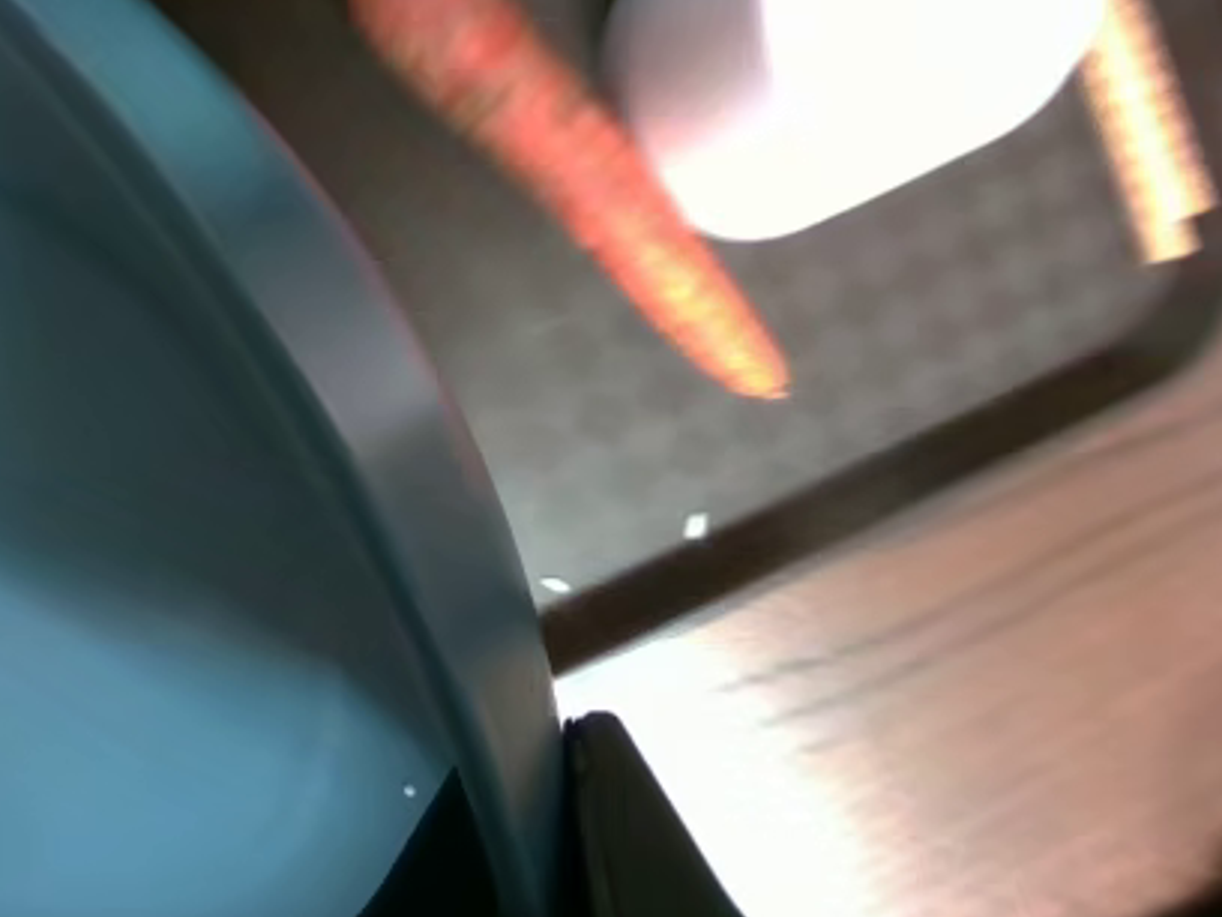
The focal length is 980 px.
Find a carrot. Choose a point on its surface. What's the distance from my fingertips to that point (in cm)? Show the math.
Where the fingertips would meet: at (531, 763), depth ≈ 9.5 cm
Carrot: at (444, 22), depth ≈ 19.5 cm
Ahead = object depth − fingertip depth = 19.5 − 9.5 = 10.0 cm
Right of the fingertips ≈ -1.8 cm
Down from the fingertips ≈ -11.3 cm
Total distance = √(ahead² + right² + down²) = √(10.0² + (-1.8)² + (-11.3)²) = 15.2 cm
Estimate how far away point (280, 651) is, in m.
0.105
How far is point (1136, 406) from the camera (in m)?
0.244
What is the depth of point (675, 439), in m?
0.241
